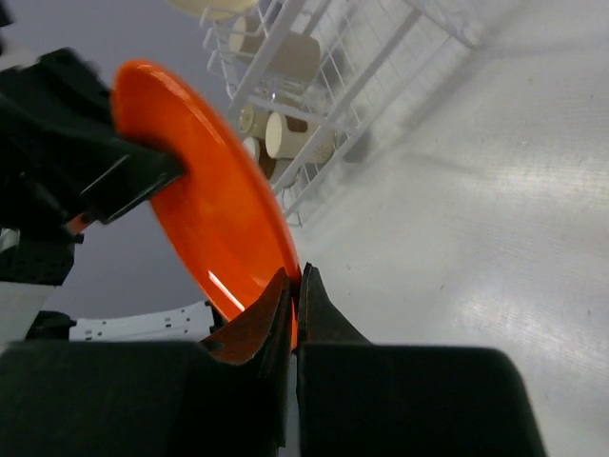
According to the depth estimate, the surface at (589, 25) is 34.0 cm from the camera.
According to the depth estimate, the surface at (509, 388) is 3.1 cm from the camera.
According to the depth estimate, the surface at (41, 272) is 33.6 cm from the camera.
